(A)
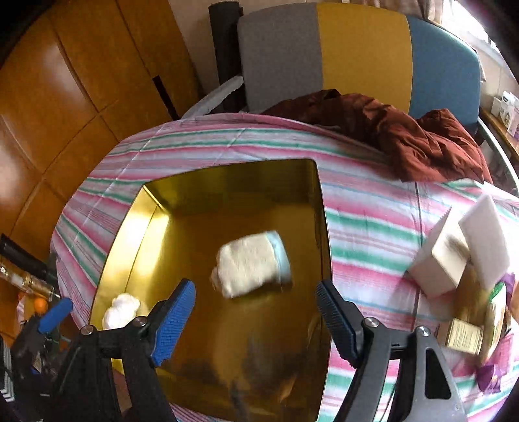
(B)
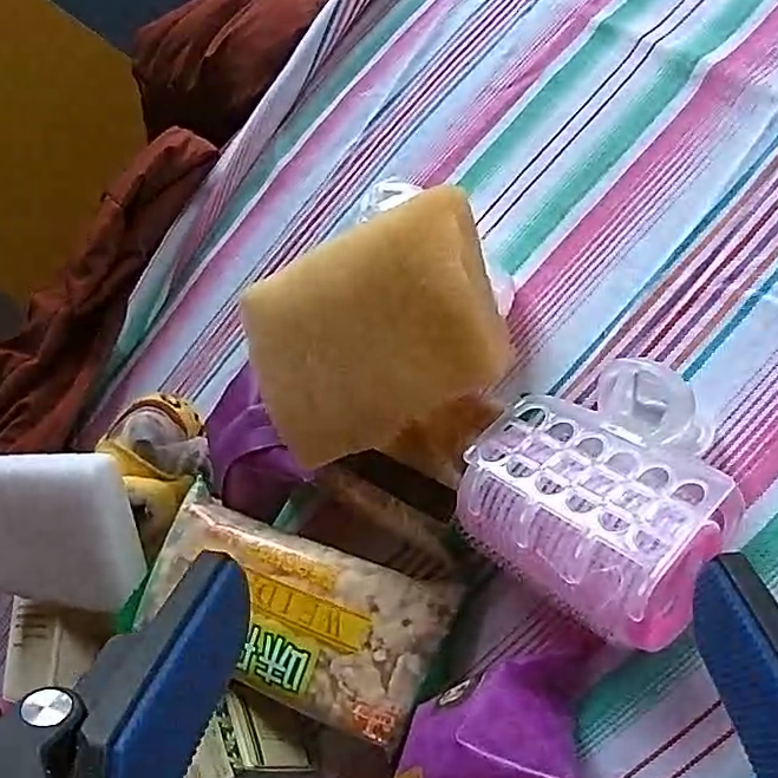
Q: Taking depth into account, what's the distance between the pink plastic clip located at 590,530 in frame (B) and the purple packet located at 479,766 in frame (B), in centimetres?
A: ~5.8 centimeters
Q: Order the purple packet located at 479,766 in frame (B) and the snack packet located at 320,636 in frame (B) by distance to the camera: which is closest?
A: The purple packet
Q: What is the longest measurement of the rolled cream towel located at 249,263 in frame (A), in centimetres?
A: ~7.6 centimeters
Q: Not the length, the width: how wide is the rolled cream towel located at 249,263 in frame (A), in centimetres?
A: ~5.4 centimeters
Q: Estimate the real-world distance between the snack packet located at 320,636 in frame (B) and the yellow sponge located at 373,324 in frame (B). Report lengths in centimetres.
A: ~9.0 centimeters
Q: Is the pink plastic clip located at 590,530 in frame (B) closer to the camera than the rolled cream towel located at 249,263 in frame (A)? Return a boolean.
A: True
